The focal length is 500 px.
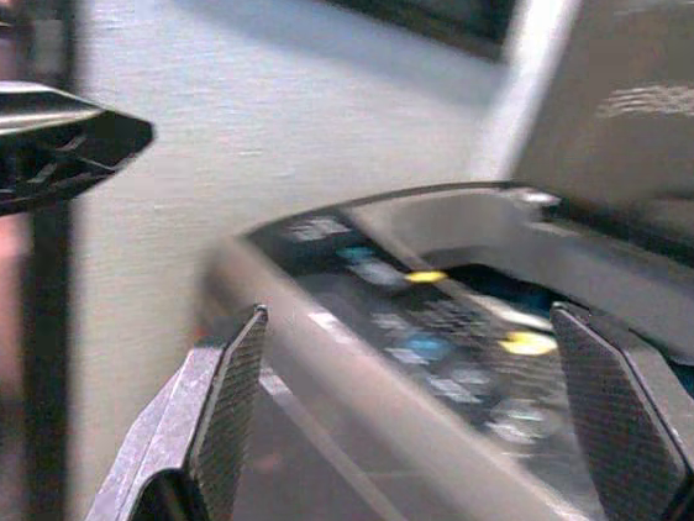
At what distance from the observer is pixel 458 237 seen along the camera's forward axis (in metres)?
0.56

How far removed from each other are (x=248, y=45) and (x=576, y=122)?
1.222 ft

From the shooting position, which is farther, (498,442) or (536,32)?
(536,32)

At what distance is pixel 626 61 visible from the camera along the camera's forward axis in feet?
1.72

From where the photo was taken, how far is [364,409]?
0.27m

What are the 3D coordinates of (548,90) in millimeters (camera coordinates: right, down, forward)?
(237, -199, 576)

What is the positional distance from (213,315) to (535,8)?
0.66 meters

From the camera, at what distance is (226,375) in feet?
0.28

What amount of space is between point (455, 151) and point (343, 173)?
22.6 cm

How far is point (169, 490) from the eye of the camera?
0.07 metres

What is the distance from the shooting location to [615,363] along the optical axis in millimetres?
84

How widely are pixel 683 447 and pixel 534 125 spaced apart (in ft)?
1.92

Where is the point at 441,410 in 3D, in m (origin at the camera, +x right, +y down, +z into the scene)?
(0.048, 0.076, 0.255)

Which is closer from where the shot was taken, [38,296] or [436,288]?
[436,288]

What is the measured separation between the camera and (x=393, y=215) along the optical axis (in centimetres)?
47.8

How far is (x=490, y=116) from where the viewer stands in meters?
0.79

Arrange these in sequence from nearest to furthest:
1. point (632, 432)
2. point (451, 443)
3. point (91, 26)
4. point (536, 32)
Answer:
point (632, 432), point (451, 443), point (91, 26), point (536, 32)

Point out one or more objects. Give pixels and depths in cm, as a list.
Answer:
- dark control panel (432, 337): 30.6 cm
- raised lid (662, 98): 50.7 cm
- pale wall (290, 120): 56.3 cm
- grey washing machine (364, 393): 27.0 cm
